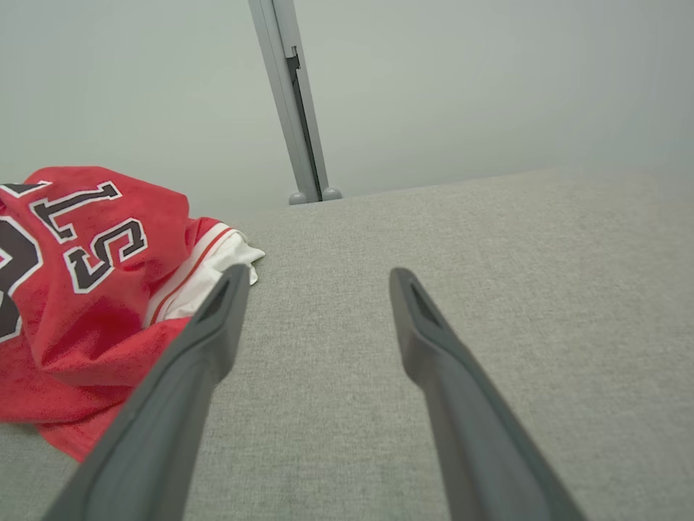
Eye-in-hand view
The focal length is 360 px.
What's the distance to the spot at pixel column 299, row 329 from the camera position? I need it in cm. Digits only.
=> 24.9
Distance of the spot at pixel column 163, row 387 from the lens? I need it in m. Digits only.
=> 0.066
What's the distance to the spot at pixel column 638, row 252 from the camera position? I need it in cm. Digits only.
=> 27.2
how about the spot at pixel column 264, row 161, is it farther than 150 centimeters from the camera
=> No
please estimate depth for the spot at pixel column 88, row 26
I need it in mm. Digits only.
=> 548
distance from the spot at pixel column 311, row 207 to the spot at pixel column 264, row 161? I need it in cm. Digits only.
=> 31.6
